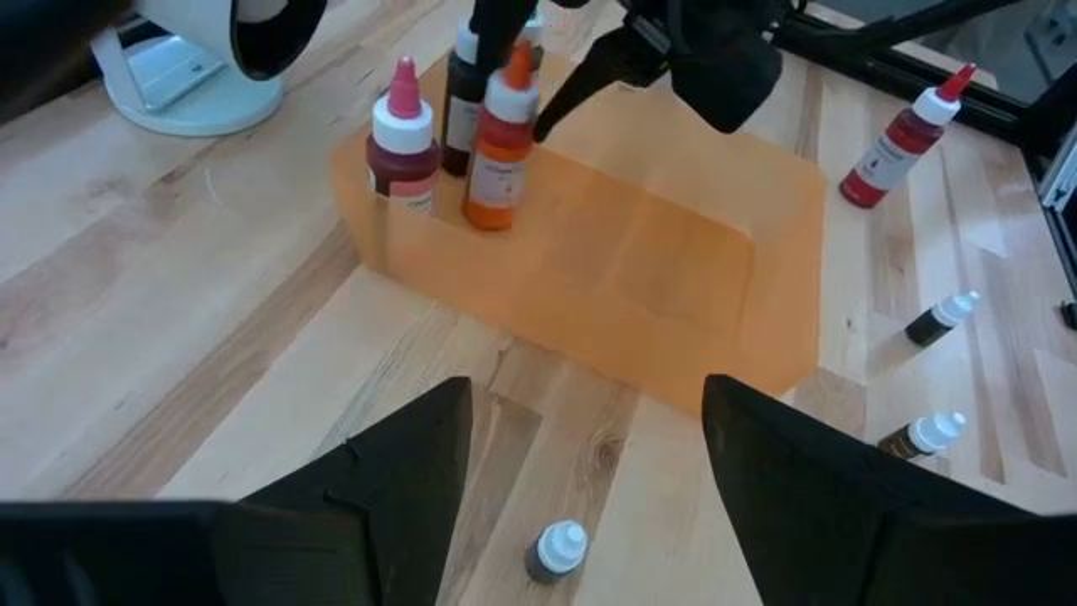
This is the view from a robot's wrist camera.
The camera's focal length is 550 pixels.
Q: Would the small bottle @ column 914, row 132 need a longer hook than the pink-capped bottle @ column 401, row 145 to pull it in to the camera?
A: yes
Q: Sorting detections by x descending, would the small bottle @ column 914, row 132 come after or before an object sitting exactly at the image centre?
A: before
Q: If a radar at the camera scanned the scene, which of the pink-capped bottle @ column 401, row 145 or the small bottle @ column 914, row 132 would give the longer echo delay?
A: the small bottle
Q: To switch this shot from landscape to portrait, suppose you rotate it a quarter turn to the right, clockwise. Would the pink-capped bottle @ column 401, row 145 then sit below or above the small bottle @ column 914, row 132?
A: above
